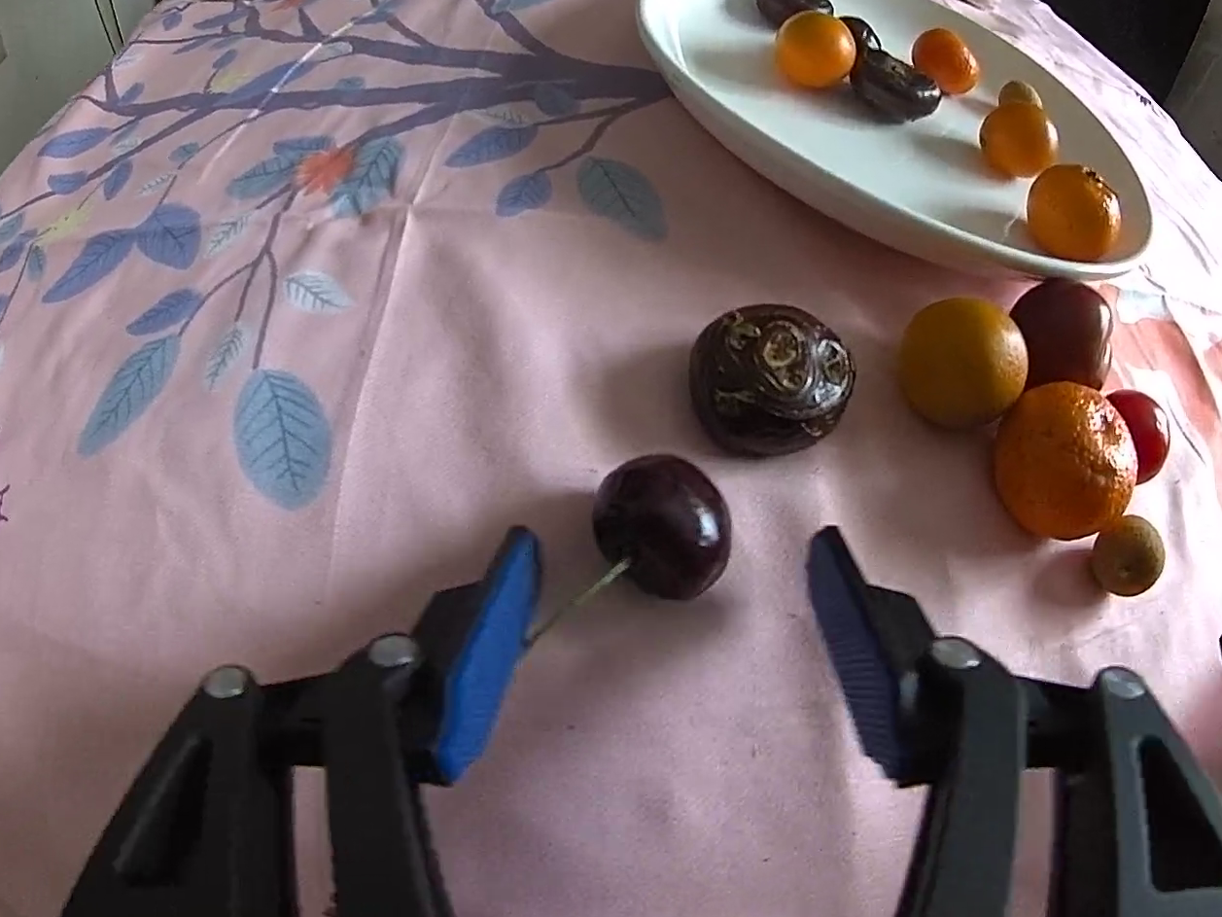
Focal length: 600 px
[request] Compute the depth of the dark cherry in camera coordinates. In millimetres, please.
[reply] ~112 mm
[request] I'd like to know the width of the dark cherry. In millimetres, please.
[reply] ~31 mm
